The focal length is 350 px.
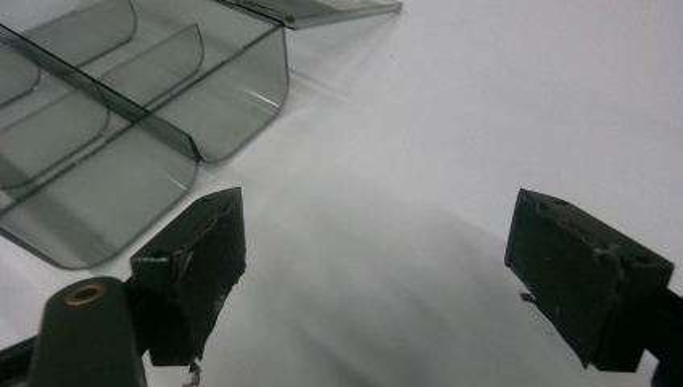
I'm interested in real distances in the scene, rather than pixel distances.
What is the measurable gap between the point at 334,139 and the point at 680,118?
0.189 meters

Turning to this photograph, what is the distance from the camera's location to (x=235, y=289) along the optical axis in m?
0.129

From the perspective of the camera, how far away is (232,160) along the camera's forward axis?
16.4 centimetres

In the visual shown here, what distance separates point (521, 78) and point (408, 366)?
6.98 inches

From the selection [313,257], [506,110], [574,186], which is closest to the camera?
[313,257]

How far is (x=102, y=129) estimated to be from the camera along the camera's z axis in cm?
17.3

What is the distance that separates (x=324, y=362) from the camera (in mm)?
115

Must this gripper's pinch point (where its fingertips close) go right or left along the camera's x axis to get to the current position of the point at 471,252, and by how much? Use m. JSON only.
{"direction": "right", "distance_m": 0.043}

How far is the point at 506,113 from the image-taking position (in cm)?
18.8

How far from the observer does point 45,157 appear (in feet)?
0.533

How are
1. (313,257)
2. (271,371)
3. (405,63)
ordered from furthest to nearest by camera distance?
(405,63) > (313,257) > (271,371)

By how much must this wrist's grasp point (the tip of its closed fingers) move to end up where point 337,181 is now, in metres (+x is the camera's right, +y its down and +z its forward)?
(-0.010, -0.012, 0.046)

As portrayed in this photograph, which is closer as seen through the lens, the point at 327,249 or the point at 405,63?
the point at 327,249

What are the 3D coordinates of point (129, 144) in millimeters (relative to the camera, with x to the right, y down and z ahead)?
(-102, -23, 167)

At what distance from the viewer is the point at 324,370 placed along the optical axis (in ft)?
0.375

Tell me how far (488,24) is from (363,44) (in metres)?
0.093

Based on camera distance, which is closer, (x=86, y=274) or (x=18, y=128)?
(x=86, y=274)

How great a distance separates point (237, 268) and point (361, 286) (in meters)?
0.056

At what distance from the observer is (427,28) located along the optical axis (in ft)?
0.780

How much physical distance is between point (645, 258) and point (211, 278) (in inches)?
3.30

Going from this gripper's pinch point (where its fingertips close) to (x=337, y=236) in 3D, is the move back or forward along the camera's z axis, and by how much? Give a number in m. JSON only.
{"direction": "forward", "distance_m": 0.030}

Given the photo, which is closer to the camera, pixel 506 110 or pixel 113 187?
pixel 113 187

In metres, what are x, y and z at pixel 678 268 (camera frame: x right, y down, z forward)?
(0.134, 0.030, 0.138)

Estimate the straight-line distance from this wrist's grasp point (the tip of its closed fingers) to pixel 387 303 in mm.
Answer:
38

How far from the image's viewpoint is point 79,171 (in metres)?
0.158

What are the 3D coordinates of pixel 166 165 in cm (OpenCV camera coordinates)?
(-8.0, -1.3, 15.9)

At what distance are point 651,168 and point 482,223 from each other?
0.096m
